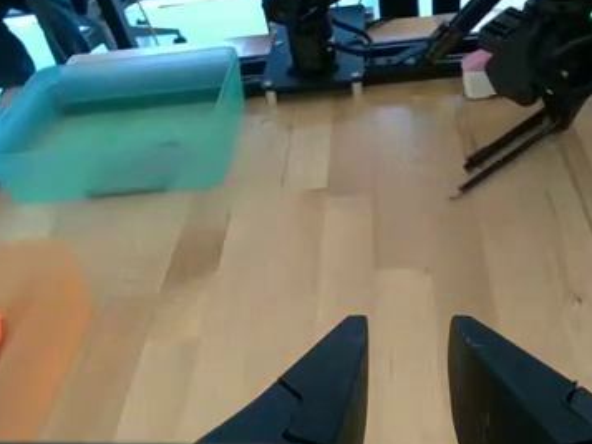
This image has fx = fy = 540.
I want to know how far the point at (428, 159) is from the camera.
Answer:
The point at (428, 159) sits about 54.9 centimetres away.
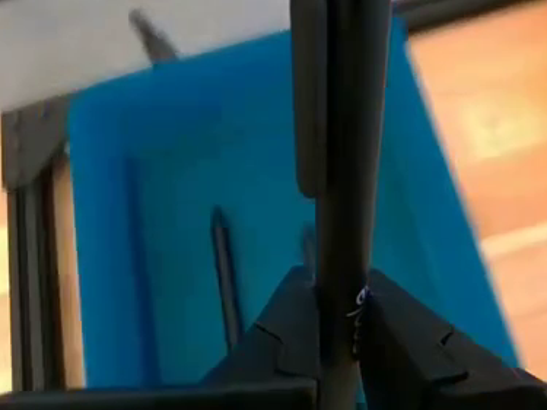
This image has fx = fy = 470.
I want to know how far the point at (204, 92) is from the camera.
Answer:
The point at (204, 92) sits about 29.3 centimetres away.
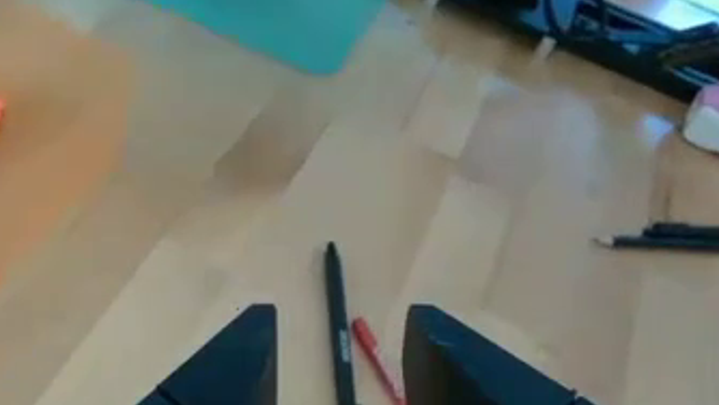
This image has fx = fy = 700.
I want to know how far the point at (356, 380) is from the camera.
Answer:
The point at (356, 380) sits about 38.2 centimetres away.
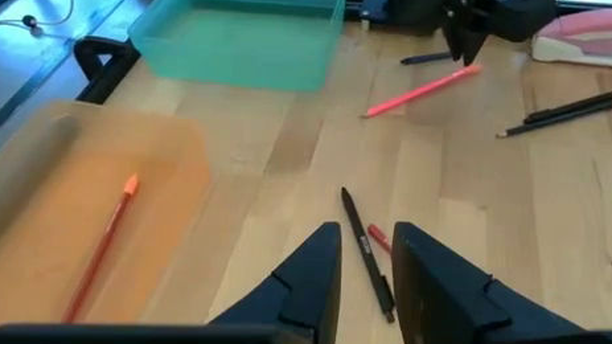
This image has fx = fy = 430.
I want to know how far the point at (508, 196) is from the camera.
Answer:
The point at (508, 196) sits about 42.8 centimetres away.
